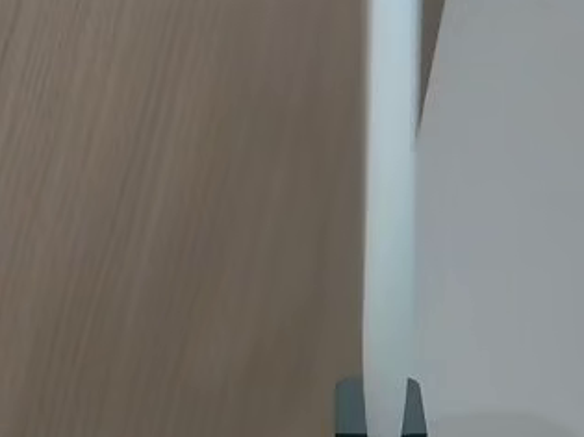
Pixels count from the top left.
What is the depth separation between pixel x=132, y=358 and pixel x=245, y=354, the farther of the two? Round it. 12 centimetres
In this picture, how far from the camera is the straw at x=392, y=130? Round it. 15 centimetres
At what distance from the camera does pixel x=203, y=41 appear? Round it. 44 centimetres
How far into the scene is pixel x=82, y=432, counting from the camera? Round it. 40 centimetres
Which one is closer to the lens, pixel x=50, y=167 or pixel x=431, y=54, in this image? pixel x=50, y=167
